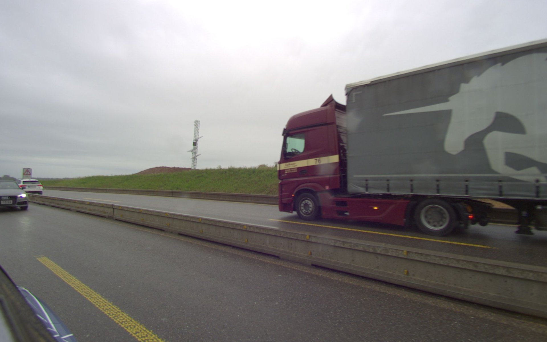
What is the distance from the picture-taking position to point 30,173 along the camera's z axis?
53679mm

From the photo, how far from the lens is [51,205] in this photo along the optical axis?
14770 mm

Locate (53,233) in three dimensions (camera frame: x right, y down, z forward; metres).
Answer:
(-5.83, 1.66, 7.67)

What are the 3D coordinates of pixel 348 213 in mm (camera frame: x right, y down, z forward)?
(2328, 1216, 8304)

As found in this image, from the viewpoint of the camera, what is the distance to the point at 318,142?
29.7 feet

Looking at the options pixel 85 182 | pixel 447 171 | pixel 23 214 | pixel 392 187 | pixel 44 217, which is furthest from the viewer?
pixel 85 182

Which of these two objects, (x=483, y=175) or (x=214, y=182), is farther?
(x=214, y=182)

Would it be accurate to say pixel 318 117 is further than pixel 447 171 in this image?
Yes

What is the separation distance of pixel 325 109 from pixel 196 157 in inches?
1759

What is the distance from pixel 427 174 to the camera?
22.8 ft

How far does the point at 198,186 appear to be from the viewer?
30.8 meters

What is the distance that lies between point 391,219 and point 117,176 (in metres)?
51.8

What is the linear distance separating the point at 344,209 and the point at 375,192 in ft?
3.43

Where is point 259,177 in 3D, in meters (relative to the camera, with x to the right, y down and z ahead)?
(-0.95, 0.69, 27.19)

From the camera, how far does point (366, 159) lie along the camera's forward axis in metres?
7.94

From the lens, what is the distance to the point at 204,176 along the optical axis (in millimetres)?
32791

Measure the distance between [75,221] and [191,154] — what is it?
4390 centimetres

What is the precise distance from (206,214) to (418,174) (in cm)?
746

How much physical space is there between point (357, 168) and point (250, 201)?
8.76 metres

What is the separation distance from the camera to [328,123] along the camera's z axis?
8776mm

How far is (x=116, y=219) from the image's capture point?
379 inches

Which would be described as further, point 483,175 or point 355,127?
point 355,127

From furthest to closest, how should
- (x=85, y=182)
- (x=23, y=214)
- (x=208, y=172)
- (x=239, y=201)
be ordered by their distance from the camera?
(x=85, y=182), (x=208, y=172), (x=239, y=201), (x=23, y=214)
